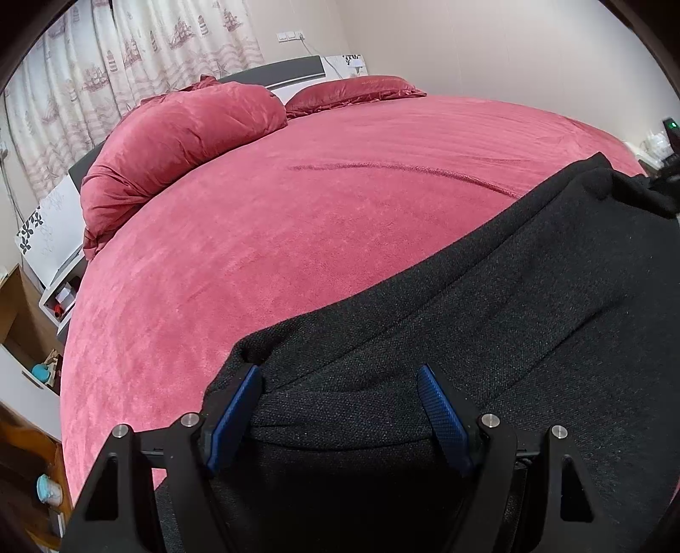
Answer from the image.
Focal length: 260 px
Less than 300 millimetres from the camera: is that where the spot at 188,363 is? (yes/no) Yes.
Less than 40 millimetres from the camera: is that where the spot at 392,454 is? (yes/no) No.
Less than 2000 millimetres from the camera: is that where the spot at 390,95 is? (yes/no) Yes.
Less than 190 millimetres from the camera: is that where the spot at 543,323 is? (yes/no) Yes.
